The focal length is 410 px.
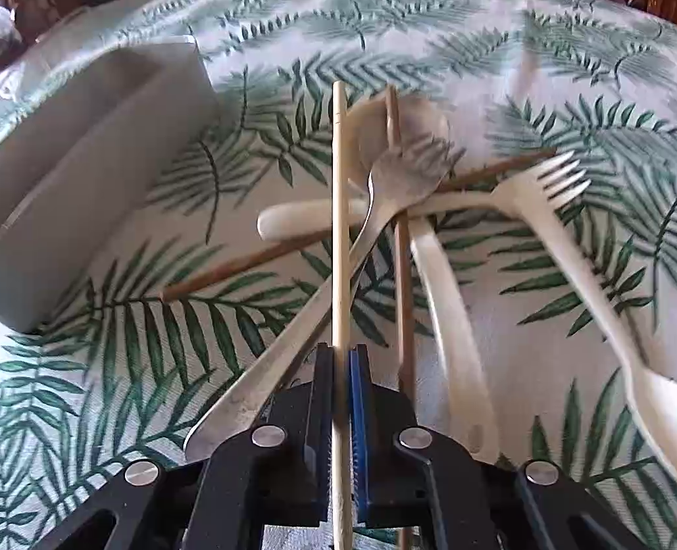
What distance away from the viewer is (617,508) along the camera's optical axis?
0.10 metres

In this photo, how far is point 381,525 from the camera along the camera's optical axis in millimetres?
68

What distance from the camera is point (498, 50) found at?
0.881 ft

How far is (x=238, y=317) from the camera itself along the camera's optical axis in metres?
0.16

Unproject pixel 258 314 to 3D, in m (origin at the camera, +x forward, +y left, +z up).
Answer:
(0.161, 0.032, -0.016)

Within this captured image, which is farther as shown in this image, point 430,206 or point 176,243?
point 176,243

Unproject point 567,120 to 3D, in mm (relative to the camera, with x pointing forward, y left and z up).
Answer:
(211, -144, 96)

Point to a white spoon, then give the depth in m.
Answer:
(300, 214), 0.152 m

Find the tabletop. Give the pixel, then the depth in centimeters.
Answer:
(639, 91), 22.7 centimeters

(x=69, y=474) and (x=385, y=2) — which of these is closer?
(x=69, y=474)

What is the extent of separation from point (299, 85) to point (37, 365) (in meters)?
0.24

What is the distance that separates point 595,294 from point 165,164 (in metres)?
0.24

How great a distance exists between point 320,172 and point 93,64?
0.723 feet

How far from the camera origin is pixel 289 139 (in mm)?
226

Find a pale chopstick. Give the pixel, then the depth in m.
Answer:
[340,209], 0.143 m

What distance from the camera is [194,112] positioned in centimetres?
23.1

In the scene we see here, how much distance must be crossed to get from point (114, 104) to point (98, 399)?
0.25 metres

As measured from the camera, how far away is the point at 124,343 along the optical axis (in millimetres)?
160

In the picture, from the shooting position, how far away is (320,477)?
0.241 feet

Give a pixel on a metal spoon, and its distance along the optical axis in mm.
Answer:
(376, 209), 151 mm

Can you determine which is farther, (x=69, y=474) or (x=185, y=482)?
(x=69, y=474)
